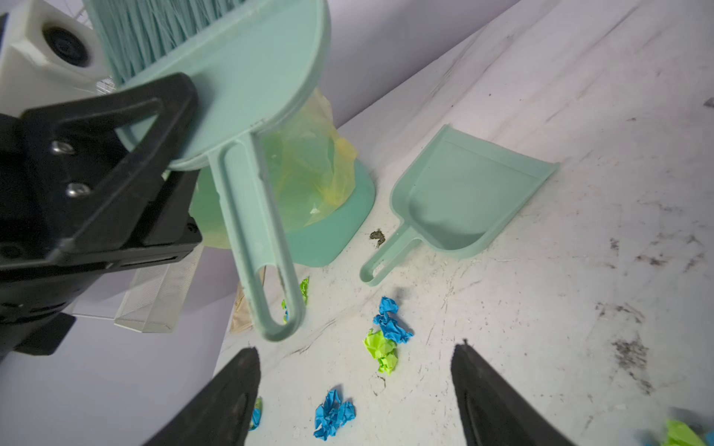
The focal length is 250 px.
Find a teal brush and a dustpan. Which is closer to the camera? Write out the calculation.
Teal brush: at (249, 48), depth: about 10.9 cm
Dustpan: at (467, 183), depth: about 28.7 cm
Compare the depths: 10.9 < 28.7
Closer: teal brush
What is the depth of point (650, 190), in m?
0.178
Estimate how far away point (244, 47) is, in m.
0.110
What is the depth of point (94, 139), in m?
0.121
